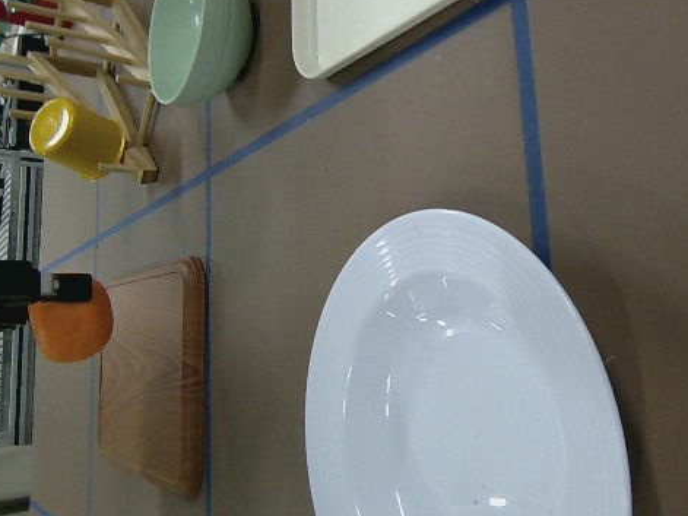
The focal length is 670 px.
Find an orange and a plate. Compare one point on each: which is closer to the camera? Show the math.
Orange: pixel (70, 331), depth ≈ 54.0 cm
Plate: pixel (468, 455), depth ≈ 33.3 cm
Compare the depths: 33.3 < 54.0
Answer: plate
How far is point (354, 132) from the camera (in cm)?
45.0
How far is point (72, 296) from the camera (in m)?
0.55
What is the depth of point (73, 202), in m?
1.06
